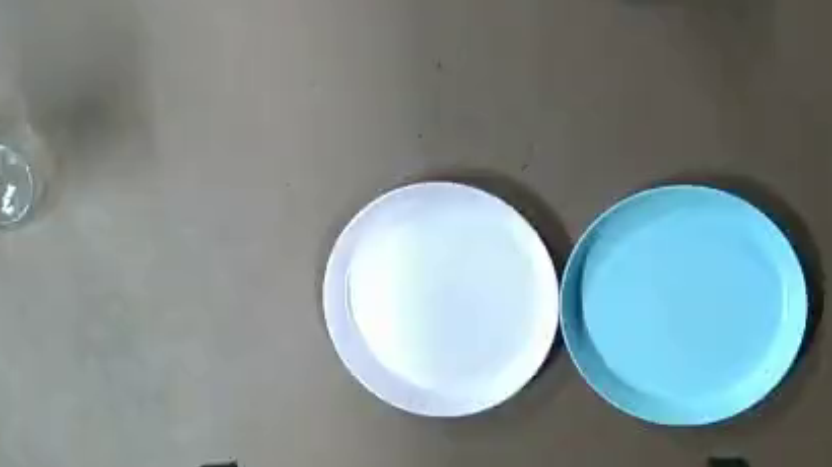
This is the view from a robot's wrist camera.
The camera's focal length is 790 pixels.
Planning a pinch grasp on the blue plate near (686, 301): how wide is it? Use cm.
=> The blue plate near (686, 301): about 18 cm.
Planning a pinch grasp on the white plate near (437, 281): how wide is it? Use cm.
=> The white plate near (437, 281): about 18 cm.
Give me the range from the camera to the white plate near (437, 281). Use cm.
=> Close to 62 cm.
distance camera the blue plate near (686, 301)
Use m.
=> Its depth is about 0.60 m.
